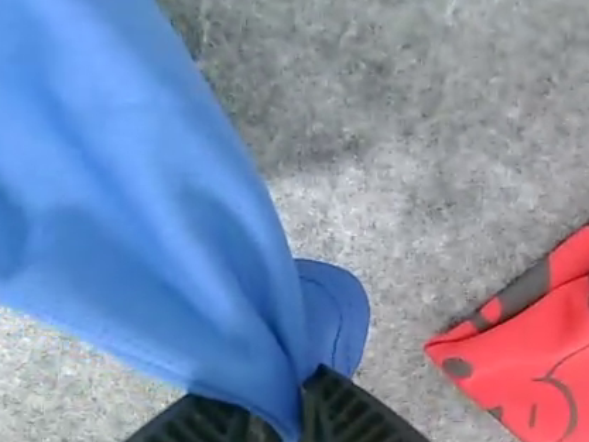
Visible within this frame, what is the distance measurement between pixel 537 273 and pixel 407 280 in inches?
1.63

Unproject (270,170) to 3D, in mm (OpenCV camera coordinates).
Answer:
(-7, -16, 201)

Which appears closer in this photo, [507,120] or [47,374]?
[507,120]

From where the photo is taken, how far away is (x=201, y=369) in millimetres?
119

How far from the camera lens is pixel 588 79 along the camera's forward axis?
18.1 cm

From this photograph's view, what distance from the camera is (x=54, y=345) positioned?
0.759ft

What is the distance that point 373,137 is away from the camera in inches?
7.63

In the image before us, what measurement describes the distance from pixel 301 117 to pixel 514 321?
0.09 metres

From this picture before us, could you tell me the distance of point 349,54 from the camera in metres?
0.19

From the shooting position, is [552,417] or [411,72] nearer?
[411,72]

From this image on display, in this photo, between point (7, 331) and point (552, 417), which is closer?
point (552, 417)

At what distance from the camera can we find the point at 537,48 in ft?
0.59

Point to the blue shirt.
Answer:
[51,182]

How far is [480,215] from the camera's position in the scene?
0.20 m

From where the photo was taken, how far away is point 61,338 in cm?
23.1

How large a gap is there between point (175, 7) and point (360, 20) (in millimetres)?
52

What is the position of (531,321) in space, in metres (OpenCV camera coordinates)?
(0.074, 0.031, 0.193)

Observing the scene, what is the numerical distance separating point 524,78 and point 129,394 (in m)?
0.17
